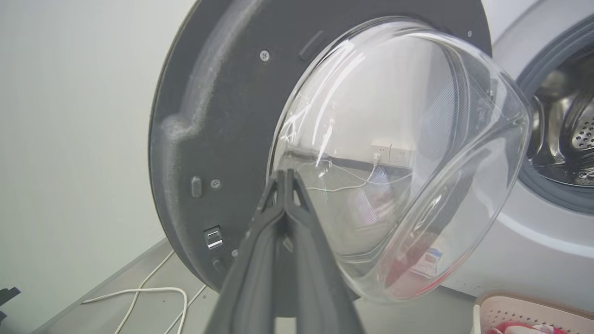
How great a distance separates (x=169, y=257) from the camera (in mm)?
845

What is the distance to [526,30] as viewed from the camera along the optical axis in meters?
0.323

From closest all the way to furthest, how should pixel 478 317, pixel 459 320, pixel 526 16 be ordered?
pixel 526 16
pixel 478 317
pixel 459 320

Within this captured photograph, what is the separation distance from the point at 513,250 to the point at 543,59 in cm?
36.9

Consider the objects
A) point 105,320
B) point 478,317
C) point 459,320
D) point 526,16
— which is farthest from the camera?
point 105,320

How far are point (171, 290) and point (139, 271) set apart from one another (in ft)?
0.620

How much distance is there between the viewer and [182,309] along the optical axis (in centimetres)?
65.2

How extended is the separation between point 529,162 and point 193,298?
89.1 centimetres

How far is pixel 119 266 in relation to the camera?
78.6cm

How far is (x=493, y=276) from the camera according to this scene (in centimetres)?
48.8

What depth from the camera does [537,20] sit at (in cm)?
31.1

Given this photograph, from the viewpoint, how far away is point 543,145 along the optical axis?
37.7 centimetres

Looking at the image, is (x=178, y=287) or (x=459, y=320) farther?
(x=178, y=287)

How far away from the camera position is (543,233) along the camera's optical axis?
41.4 cm

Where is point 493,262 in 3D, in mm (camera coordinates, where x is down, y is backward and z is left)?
(226, -474, -436)

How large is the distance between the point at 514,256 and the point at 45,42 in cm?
107.6

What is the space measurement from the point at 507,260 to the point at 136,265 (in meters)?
1.129

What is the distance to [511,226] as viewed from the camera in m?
0.430

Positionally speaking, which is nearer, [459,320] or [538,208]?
[538,208]

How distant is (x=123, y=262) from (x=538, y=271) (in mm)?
1178

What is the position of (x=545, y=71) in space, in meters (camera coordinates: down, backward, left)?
(-0.140, -0.330, -0.394)

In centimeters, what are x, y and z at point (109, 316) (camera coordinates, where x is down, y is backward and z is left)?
(47.9, -65.7, 56.4)
